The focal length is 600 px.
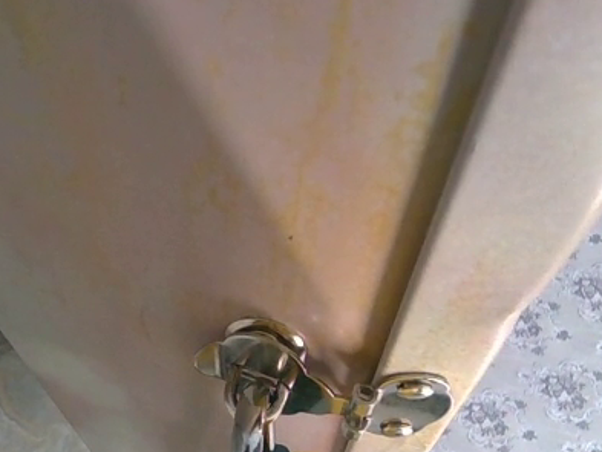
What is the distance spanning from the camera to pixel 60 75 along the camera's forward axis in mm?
66

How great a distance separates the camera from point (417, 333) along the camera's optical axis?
77 mm

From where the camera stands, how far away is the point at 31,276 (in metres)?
0.102

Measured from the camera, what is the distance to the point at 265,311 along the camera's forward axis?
84 mm

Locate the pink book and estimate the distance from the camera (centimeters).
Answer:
(199,135), 6.6 centimeters

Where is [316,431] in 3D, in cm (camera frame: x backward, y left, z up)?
(-10.1, -0.3, -3.5)

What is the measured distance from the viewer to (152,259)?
0.281 ft

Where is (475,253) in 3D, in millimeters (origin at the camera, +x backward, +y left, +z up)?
(-65, -18, -3)

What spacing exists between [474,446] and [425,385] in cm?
64.8

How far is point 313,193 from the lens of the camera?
66 mm

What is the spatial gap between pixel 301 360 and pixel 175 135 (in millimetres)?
37

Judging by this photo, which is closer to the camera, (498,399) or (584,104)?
(584,104)

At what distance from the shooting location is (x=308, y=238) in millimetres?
71

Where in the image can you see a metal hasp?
(253, 354)

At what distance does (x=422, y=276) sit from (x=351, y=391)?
2.8 centimetres

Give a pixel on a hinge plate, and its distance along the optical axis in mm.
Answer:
(409,405), 85 mm

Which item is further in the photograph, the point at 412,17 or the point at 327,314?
the point at 327,314

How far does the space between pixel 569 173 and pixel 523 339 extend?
0.686 metres

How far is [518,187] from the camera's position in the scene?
0.192 feet

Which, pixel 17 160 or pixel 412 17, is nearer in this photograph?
pixel 412 17
